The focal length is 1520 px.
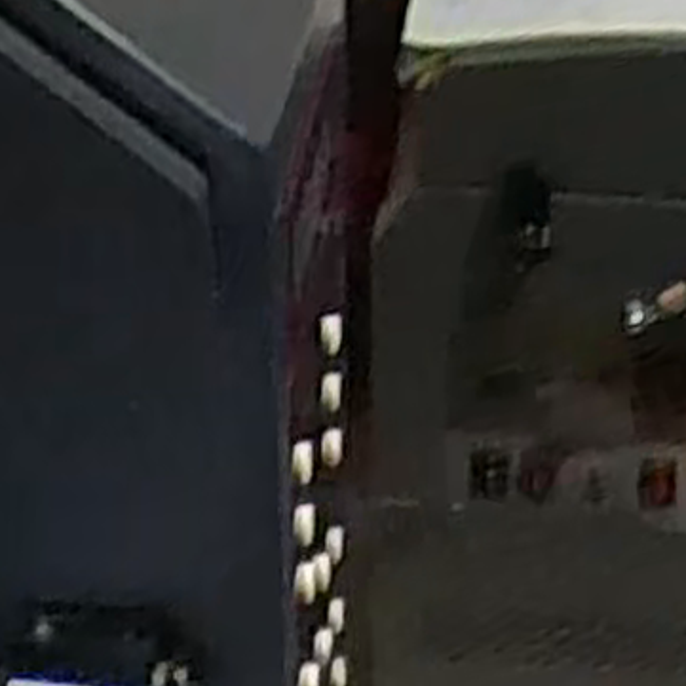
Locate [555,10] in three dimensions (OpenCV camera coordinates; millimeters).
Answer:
(152, -237, 1084)

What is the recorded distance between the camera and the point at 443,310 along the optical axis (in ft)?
3.845

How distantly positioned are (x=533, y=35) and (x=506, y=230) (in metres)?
0.147

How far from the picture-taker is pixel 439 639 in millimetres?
1349

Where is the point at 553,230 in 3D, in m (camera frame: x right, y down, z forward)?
(0.157, -0.083, 1.127)

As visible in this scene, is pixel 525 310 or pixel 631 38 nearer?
pixel 631 38

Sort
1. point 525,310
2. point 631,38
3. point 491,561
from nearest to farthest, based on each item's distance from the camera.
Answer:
1. point 631,38
2. point 525,310
3. point 491,561

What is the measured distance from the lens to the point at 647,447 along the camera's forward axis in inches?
49.11

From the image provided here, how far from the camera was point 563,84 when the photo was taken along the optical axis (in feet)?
3.457

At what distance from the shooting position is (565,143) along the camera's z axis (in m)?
1.076

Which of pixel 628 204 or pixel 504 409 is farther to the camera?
pixel 504 409

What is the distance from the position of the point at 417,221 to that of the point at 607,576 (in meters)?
0.393

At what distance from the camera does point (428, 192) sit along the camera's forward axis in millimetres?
1093

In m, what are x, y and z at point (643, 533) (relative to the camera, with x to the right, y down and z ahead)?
(0.255, 0.161, 1.281)

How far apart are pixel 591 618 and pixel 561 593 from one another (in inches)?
1.72

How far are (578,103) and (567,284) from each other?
16.6 centimetres

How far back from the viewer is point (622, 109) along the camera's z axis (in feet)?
3.461

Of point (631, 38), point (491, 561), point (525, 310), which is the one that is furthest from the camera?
point (491, 561)

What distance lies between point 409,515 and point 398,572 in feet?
0.204

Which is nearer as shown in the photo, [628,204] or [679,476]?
[628,204]

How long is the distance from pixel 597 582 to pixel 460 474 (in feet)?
0.551

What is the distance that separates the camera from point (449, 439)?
48.77 inches

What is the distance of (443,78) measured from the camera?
1066mm
